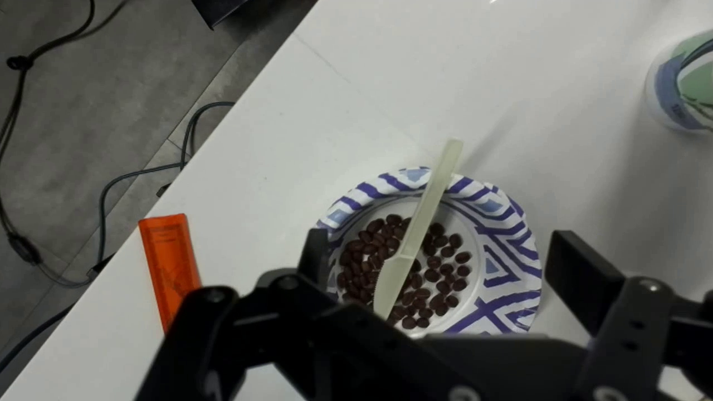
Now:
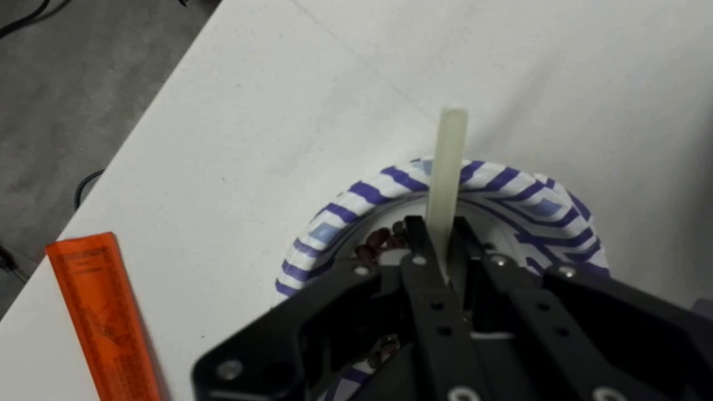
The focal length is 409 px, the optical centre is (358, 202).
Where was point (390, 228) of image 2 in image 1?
[384, 219]
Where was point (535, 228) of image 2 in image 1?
[486, 221]
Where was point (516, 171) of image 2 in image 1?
[470, 180]
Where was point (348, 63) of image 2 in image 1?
[359, 100]
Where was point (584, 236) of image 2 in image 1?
[519, 227]
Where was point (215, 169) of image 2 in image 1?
[261, 171]
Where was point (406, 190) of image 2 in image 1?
[396, 190]
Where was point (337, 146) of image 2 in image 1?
[348, 158]
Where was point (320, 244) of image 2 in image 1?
[334, 224]
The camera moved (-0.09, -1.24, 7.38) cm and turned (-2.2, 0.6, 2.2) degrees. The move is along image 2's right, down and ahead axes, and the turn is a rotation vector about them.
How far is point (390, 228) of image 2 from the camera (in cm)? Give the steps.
Match in image 1: (384, 219)
Lens distortion: small
With the camera's turn undone = (384, 219) rotated by (2.2, -0.6, -2.2) degrees = (380, 202)
Disparity in y = 202 - 228 = -26 px
Pixels from centre = 202 - 202 = 0 px
Depth = (focal length · move down - pixels from centre · move ahead) / disparity = (409 · (-1.24) - 0 · 7.38) / (-26) = (-507.16 - 0) / (-26) = -507.16 / (-26) = 19.5 cm
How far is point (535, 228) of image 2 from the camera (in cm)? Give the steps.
Match in image 1: (486, 221)
Lens distortion: small
With the camera's turn undone = (486, 221) rotated by (2.2, -0.6, -2.2) degrees = (482, 200)
Disparity in x = 482 - 535 = -53 px
Pixels from centre = 482 - 358 = 124 px
Depth = (focal length · move right - pixels from centre · move ahead) / disparity = (409 · (-0.09) - 124 · 7.38) / (-53) = (-36.81 - 915.12) / (-53) = -951.93 / (-53) = 18.0 cm
